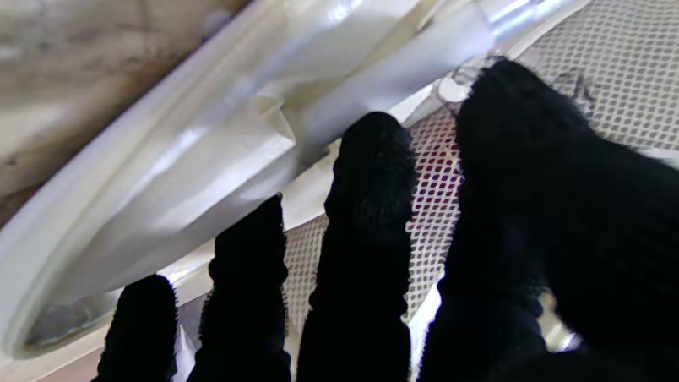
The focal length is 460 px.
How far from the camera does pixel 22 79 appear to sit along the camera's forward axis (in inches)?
2.54

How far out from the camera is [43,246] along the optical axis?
82mm

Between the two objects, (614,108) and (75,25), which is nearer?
(75,25)

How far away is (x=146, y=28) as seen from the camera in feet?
0.229

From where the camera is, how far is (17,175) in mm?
87

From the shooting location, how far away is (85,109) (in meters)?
0.080

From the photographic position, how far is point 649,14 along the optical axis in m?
0.185

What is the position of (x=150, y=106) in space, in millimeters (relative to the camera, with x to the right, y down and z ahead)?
(-33, -15, 78)

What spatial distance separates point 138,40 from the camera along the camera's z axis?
7.1 cm

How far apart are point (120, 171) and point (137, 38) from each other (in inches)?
0.93

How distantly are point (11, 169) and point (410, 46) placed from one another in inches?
3.25

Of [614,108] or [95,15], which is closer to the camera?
[95,15]

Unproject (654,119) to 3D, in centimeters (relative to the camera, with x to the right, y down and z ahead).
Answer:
(11.8, -2.7, 17.8)

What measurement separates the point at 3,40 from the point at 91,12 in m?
0.011

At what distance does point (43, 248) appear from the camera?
0.271 feet

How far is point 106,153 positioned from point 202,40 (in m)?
0.026

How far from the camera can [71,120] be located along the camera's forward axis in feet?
0.264

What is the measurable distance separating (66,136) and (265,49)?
4.3 cm

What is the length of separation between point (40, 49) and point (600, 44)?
19.4 cm

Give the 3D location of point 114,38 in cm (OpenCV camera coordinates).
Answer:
(-3.5, -2.3, 6.8)
